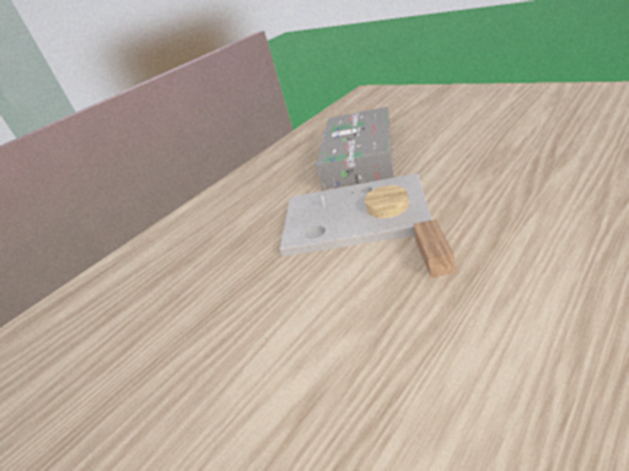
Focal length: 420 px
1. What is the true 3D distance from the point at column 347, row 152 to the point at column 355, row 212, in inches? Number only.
4
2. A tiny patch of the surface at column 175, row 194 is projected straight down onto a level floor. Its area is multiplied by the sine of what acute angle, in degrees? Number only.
0
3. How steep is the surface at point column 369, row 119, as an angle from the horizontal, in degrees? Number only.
0
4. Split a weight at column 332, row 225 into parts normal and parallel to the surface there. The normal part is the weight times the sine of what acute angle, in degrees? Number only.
89
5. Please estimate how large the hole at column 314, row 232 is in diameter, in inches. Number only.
1
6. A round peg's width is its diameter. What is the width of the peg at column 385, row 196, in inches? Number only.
2
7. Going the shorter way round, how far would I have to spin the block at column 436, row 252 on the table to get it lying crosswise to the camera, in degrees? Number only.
87
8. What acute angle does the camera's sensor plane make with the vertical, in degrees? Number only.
34
